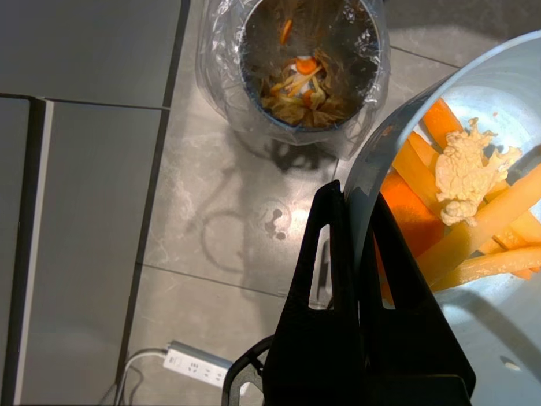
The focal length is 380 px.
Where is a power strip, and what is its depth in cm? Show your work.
Pixel: (188, 360)
Opposite edges: (191, 377), (201, 350)
Apparent size = sqrt((201 - 191)**2 + (377 - 350)**2) = 29 px
Real size ~ 6.6 cm
Distance = focal length * real size / apparent size = 380 * 6.6 / 29 = 86.5 cm
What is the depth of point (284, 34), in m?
0.578
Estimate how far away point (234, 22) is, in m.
0.459
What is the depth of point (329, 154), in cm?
80.9
